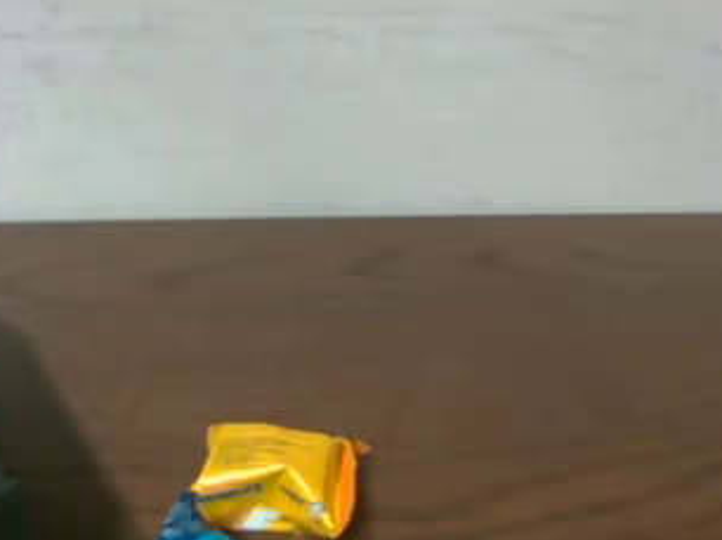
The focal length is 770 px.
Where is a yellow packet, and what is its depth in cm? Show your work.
Location: (272, 486)
Edge pixels: (204, 469), (356, 494)
Apparent size = √((356 - 204)² + (494 - 469)²) = 154 px
True size ≈ 6.2 cm
Distance = focal length · true size / apparent size = 770 · 6.2 / 154 = 31.0 cm
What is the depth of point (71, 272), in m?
0.53
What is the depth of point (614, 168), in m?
0.61
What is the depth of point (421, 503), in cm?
34.1
